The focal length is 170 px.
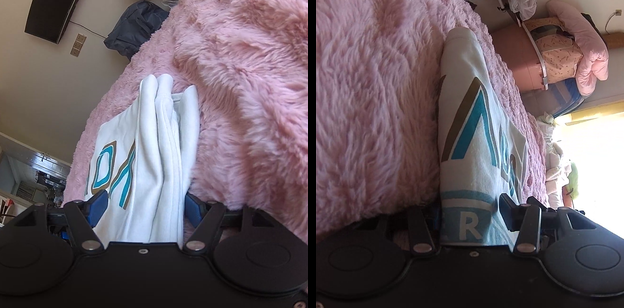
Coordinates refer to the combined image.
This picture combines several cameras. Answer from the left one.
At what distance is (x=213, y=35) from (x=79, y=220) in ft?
0.676

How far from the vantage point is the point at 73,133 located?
2.315m

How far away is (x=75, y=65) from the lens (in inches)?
59.63

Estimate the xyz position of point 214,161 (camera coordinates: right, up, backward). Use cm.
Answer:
(4.2, -0.5, -11.8)

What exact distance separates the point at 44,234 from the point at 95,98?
201.1 cm

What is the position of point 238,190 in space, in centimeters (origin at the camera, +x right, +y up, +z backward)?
(4.9, -2.1, -9.3)

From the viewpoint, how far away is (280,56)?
0.283 feet

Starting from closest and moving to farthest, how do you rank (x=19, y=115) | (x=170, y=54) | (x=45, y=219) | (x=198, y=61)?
(x=45, y=219) → (x=198, y=61) → (x=170, y=54) → (x=19, y=115)

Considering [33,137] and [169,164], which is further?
[33,137]

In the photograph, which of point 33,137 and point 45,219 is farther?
point 33,137

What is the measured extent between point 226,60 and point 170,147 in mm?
94

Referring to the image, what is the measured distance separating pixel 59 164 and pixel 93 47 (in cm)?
207.7

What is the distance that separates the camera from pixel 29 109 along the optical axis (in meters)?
1.955

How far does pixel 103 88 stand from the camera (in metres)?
1.739

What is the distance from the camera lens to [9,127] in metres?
2.249

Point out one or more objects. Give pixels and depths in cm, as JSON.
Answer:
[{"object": "pink fluffy blanket", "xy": [261, 95], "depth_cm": 9.3}]

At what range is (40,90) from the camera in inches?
67.88

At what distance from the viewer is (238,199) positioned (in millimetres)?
91
